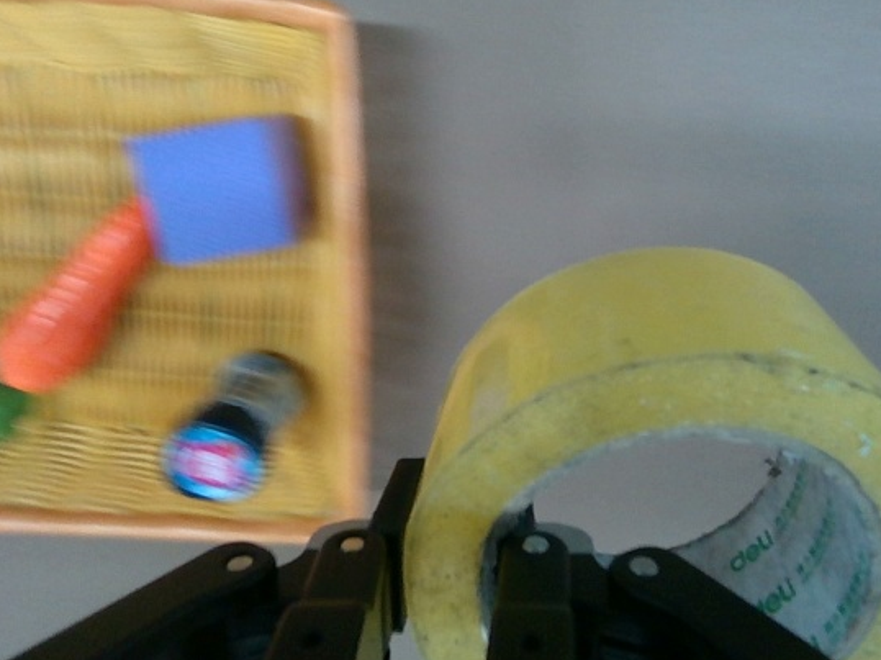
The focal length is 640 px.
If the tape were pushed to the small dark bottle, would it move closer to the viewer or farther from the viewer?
farther
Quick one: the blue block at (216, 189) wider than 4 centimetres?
yes
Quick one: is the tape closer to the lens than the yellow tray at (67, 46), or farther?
closer
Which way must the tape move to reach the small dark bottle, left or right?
left
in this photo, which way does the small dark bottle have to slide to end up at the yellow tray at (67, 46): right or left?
left
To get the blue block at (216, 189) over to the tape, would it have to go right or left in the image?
right
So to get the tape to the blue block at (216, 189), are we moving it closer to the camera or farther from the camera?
farther
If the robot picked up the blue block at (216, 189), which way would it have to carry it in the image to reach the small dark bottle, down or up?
down
